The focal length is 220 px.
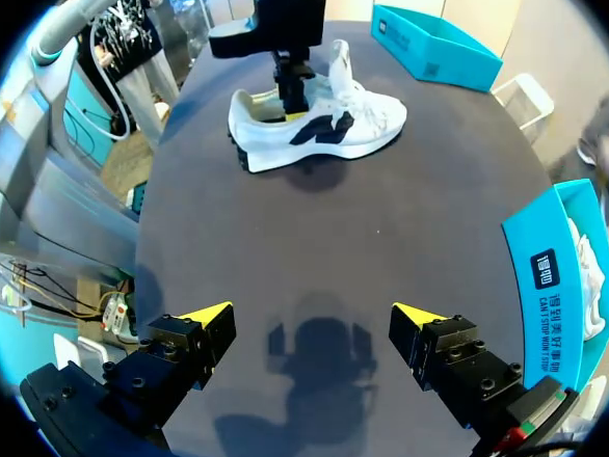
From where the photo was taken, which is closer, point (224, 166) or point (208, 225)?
point (208, 225)

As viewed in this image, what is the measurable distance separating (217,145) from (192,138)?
0.257 feet

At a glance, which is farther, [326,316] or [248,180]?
[248,180]

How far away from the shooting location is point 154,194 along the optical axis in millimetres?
344

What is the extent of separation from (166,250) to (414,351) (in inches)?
13.84

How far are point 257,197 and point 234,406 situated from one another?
309 millimetres

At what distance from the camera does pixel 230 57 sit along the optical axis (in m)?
0.16

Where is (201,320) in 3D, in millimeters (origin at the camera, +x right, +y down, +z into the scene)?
(-47, 41, 85)

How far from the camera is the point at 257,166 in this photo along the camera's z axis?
12.74 inches

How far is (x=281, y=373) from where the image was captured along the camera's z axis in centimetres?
23.1

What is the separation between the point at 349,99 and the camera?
258 millimetres

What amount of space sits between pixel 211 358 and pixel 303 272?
199 mm

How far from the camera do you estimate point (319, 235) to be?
0.954 ft

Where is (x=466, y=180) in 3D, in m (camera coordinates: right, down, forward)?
(0.284, -0.085, 0.302)

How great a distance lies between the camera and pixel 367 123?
0.29 m

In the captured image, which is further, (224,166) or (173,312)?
(224,166)

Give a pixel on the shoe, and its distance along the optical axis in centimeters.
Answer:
(319, 132), 28.4 centimeters

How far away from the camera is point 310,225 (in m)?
0.30
